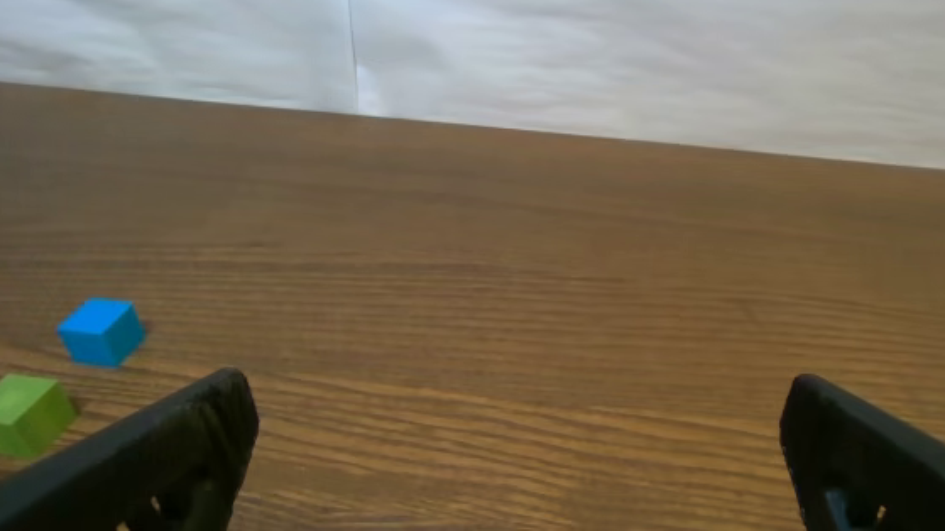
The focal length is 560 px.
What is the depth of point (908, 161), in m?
0.616
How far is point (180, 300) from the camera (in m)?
0.362
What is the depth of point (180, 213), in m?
0.446
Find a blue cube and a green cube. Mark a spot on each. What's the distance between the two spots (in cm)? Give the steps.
Blue cube: pixel (102, 330), depth: about 30.0 cm
Green cube: pixel (24, 413), depth: about 25.4 cm
Difference in the image plane: about 3.0 cm
Depth difference = 30.0 - 25.4 = 4.6 cm
Total distance = sqrt(difference in the image plane^2 + depth difference^2) = sqrt(3.0^2 + 4.6^2) = 5.5 cm
